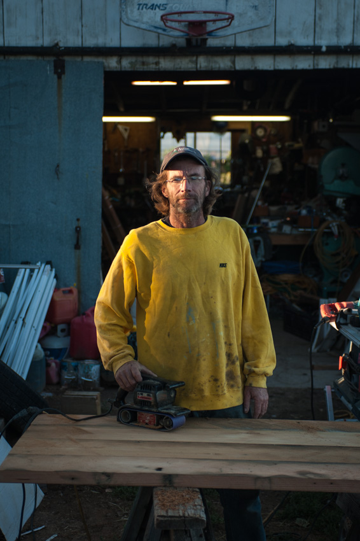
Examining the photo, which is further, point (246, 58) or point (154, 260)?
point (246, 58)

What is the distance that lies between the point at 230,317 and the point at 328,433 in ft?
2.10

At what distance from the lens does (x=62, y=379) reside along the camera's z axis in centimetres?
540

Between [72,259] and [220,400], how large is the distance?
145 inches

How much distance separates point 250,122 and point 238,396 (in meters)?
11.7

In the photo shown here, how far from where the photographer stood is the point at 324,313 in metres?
3.67

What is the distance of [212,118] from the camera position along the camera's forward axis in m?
12.6

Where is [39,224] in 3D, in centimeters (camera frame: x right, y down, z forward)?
(-150, -48, 575)

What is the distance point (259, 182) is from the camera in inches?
489

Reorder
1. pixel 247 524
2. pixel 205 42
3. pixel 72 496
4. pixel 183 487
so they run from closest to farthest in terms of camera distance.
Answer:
pixel 183 487
pixel 247 524
pixel 72 496
pixel 205 42

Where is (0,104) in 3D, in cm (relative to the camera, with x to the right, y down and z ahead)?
(-187, -173, 565)

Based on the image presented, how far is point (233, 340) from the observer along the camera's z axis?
248cm

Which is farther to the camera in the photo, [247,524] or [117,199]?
[117,199]

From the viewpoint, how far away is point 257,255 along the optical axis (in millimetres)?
8477

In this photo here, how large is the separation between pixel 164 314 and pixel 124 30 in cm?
410

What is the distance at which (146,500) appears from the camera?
2.24m

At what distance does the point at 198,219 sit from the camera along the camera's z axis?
2529 millimetres

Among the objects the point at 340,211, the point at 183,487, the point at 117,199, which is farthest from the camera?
the point at 117,199

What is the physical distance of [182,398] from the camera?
7.94 ft

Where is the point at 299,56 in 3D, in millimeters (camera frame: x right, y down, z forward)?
(1244, -2233, 5633)

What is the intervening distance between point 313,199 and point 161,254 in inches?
291

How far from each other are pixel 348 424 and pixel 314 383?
3331 mm

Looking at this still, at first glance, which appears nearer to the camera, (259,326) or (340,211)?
(259,326)
